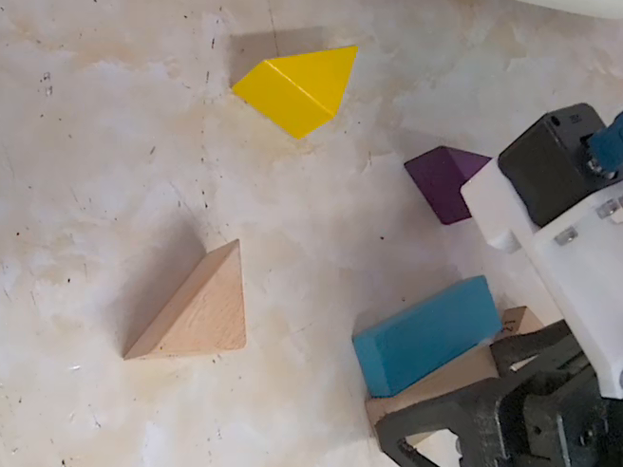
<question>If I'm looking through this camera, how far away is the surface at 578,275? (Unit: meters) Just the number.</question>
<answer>0.231</answer>
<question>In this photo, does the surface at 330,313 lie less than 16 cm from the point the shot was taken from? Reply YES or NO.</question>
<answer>NO.</answer>
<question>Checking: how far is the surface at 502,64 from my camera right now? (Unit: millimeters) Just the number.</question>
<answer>433</answer>
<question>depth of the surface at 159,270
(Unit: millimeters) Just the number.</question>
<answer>256</answer>
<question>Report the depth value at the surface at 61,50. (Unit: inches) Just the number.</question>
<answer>9.9</answer>
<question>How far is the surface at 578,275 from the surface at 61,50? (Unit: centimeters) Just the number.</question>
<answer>20.9</answer>
